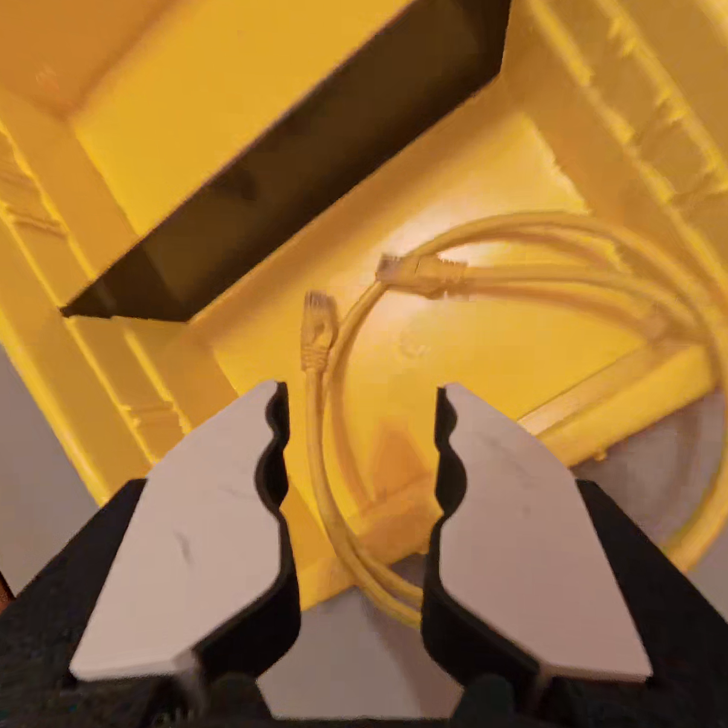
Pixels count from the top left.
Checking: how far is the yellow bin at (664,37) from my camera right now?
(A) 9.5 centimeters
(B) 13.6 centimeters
B
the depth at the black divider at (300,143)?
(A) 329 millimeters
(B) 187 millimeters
B
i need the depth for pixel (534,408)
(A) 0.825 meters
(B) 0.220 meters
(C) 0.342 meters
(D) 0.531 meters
B
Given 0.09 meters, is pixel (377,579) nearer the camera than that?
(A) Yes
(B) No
B
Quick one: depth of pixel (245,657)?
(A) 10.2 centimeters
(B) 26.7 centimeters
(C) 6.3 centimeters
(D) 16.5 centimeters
C
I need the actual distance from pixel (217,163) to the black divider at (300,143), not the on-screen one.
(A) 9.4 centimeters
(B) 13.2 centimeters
A
